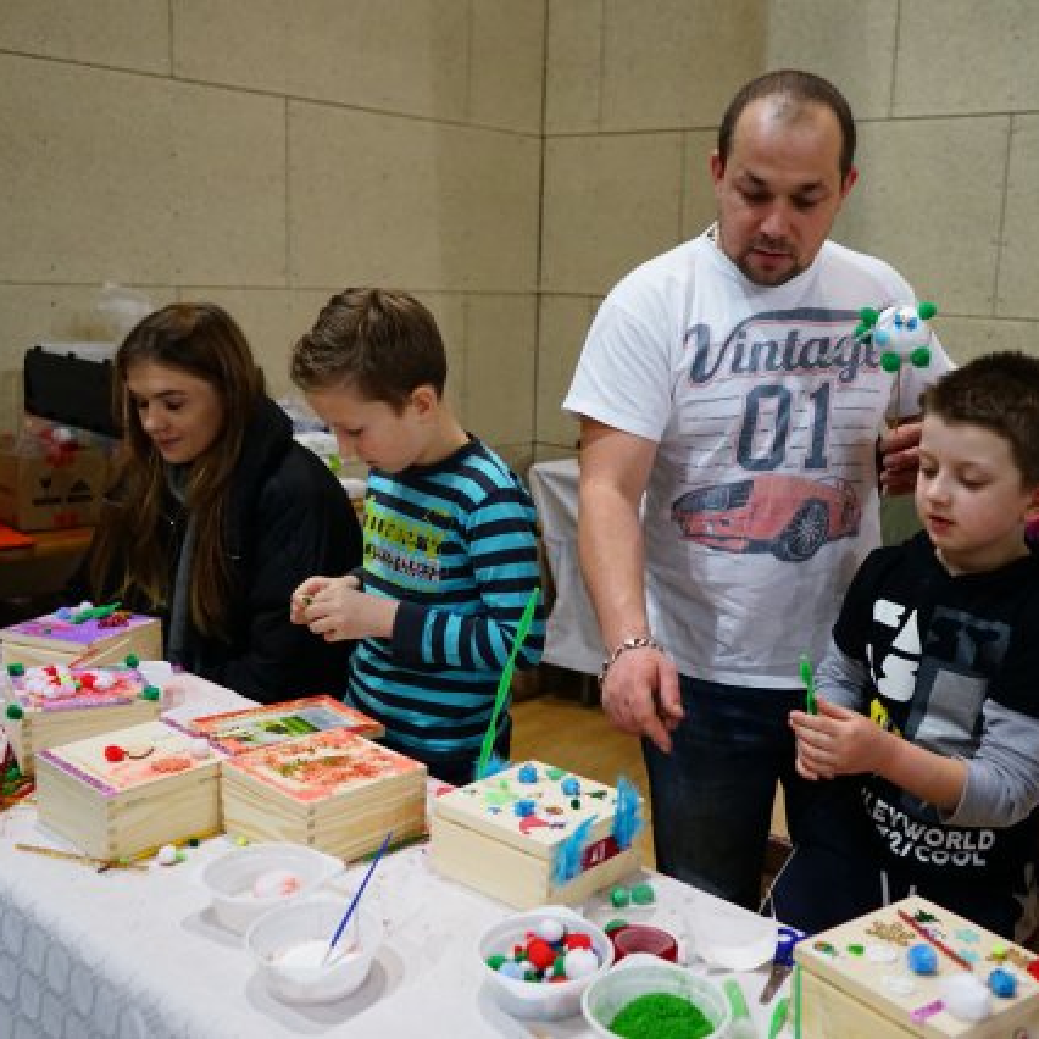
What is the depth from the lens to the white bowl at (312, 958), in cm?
118.1
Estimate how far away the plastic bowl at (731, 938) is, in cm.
127.8
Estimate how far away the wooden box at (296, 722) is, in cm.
166.3
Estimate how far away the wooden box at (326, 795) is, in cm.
144.2
